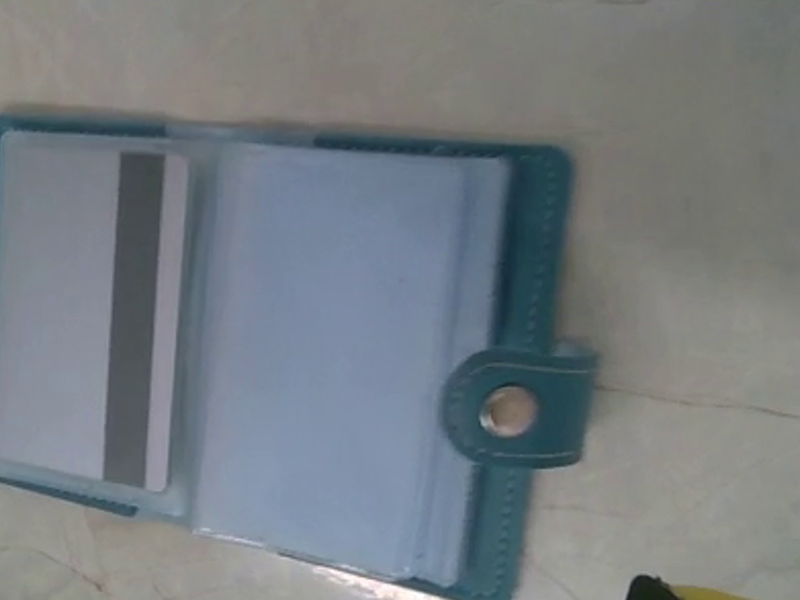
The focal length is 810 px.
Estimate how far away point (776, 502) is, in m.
0.162
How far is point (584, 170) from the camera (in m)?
0.170
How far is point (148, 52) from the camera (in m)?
0.208
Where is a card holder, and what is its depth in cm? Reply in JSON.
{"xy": [305, 336], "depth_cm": 18.8}
